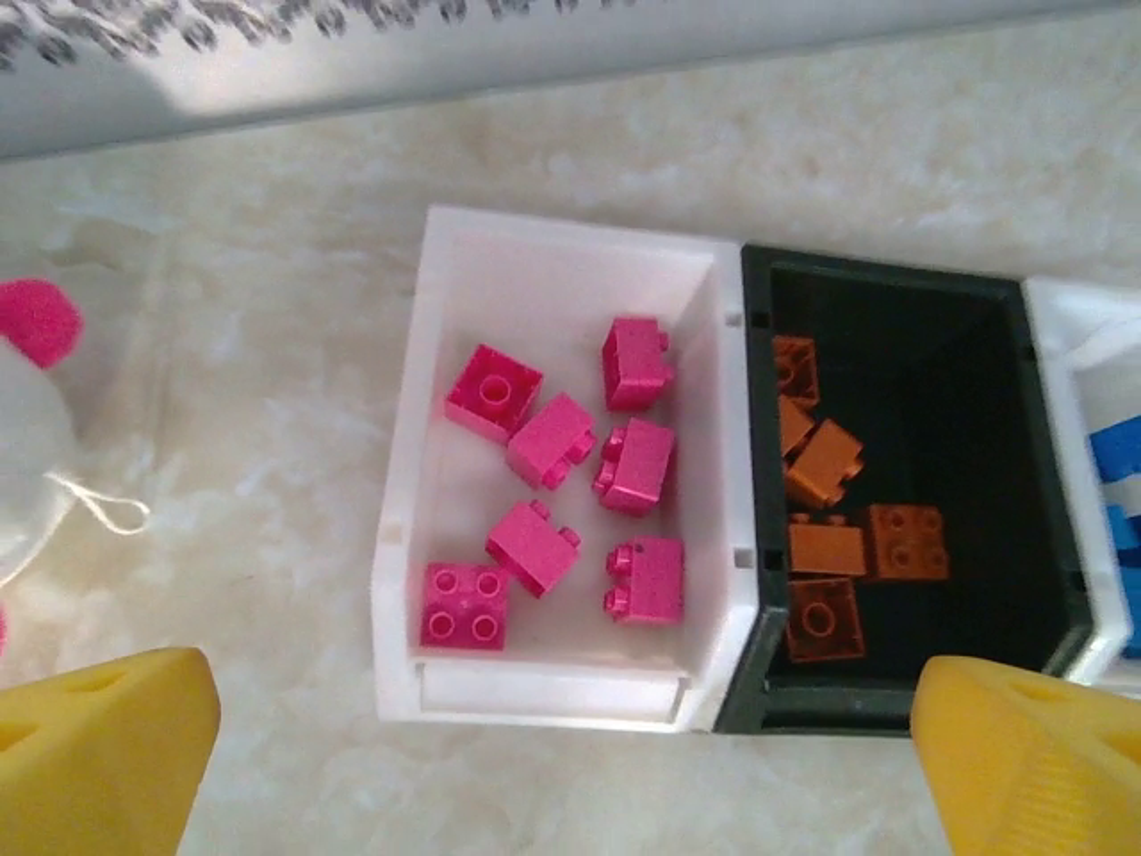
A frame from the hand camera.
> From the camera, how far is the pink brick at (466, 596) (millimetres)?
Around 269 millimetres.
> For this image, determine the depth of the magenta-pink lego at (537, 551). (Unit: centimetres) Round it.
Around 27 centimetres.
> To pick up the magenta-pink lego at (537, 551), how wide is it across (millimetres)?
Around 31 millimetres.
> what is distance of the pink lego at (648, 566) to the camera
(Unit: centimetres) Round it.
Around 27 centimetres.
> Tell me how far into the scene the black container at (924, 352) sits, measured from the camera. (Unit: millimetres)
Around 323 millimetres.
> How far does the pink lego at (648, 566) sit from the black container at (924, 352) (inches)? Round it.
Around 7 inches.
